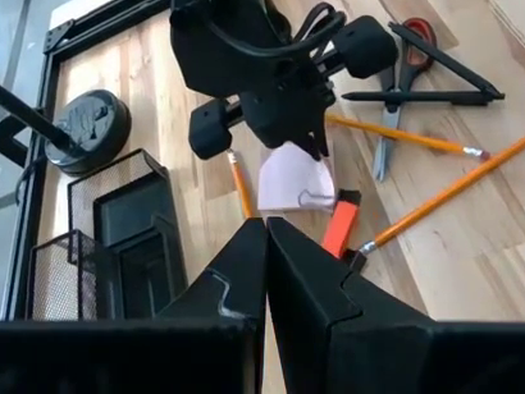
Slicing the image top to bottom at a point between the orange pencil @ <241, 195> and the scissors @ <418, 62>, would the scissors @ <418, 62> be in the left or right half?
right
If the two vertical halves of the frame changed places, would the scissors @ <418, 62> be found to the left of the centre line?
yes
